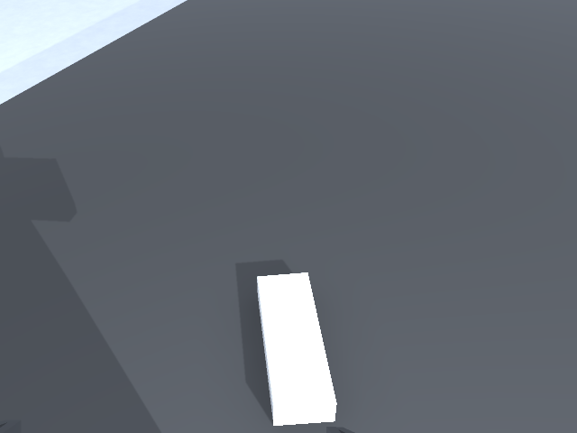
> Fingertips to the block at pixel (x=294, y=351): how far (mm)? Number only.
192
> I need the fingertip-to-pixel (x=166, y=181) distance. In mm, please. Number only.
352
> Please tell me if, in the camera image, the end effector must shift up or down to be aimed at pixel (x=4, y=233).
up
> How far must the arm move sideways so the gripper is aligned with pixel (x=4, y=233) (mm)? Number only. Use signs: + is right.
-159
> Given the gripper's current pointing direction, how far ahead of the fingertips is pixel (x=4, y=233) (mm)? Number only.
308
